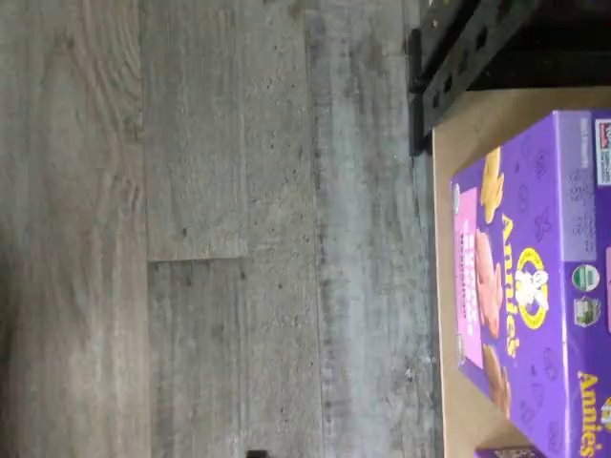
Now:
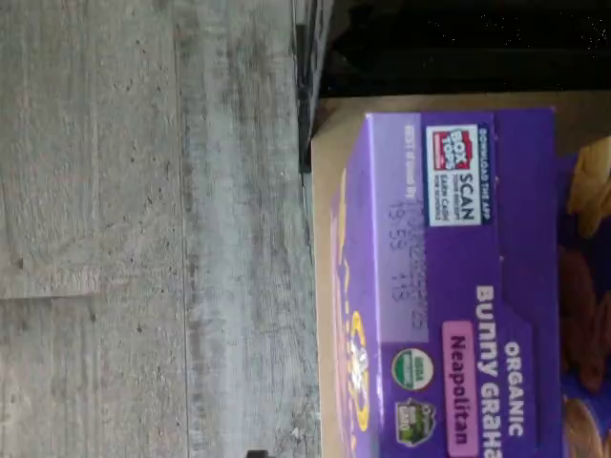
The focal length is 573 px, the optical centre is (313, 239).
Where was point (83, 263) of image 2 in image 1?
[234, 232]
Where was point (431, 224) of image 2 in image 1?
[599, 184]
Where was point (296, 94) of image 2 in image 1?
[408, 89]
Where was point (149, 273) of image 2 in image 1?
[287, 240]
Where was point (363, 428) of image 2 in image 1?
[535, 327]
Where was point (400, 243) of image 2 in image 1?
[577, 197]
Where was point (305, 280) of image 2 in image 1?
[415, 246]
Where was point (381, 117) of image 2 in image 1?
[564, 113]
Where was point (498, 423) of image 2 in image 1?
out of view
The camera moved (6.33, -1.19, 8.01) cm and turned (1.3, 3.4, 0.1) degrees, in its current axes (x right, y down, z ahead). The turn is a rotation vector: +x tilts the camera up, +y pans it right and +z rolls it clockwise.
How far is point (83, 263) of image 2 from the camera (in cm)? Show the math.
Match in image 1: (234, 232)
Lens distortion: small
Corrected for the turn = (234, 232) rotated by (-1.3, -3.4, -0.1) degrees = (199, 245)
Shift in x = 199 - 83 = 116 px
Pixels from centre = 199 - 313 = -114 px
Depth = (focal length * move right - pixels from centre * move ahead) / shift = (573 * 6.33 - (-114) * 8.01) / 116 = (3627.09 - (-913.14)) / 116 = 4540.23 / 116 = 39.1 cm
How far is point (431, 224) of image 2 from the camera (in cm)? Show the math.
Match in image 1: (599, 184)
Lens distortion: small
Corrected for the turn = (599, 184) rotated by (-1.3, -3.4, -0.1) degrees = (557, 198)
Shift in x = 557 - 431 = 126 px
Pixels from centre = 557 - 313 = 244 px
Depth = (focal length * move right - pixels from centre * move ahead) / shift = (573 * 6.33 - 244 * 8.01) / 126 = (3627.09 - 1954.44) / 126 = 1672.65 / 126 = 13.3 cm
